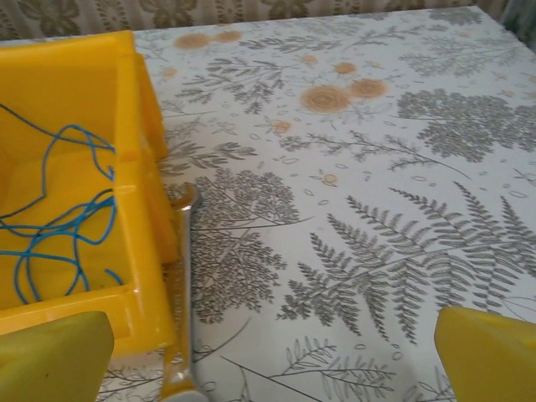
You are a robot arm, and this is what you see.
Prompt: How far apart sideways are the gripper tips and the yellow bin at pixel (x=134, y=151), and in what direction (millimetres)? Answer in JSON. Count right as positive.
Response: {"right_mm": -58}

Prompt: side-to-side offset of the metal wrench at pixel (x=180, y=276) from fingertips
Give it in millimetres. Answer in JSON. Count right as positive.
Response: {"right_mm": -48}

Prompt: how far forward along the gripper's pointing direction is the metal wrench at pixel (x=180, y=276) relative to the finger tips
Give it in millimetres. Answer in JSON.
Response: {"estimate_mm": 70}

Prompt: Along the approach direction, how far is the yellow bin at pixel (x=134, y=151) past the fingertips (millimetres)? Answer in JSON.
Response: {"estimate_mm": 64}

